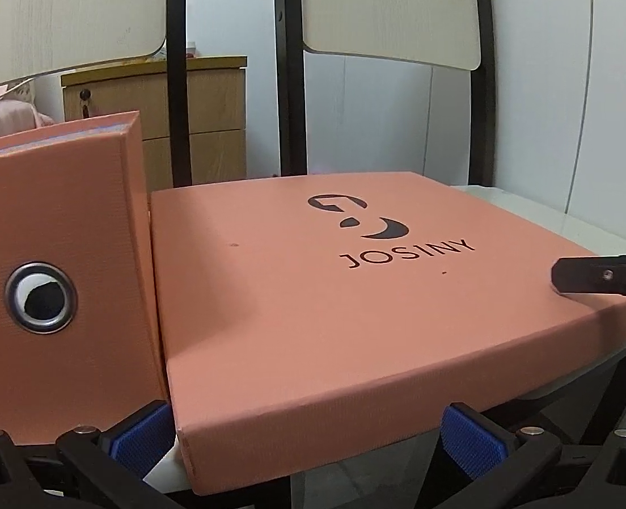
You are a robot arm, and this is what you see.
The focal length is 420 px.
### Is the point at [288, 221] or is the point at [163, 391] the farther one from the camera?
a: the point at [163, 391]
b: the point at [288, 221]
b

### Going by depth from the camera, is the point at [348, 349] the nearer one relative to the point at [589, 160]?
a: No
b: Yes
b

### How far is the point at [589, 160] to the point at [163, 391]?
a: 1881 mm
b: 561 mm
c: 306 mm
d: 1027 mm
b

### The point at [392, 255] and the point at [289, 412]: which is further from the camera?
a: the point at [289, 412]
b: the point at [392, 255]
b

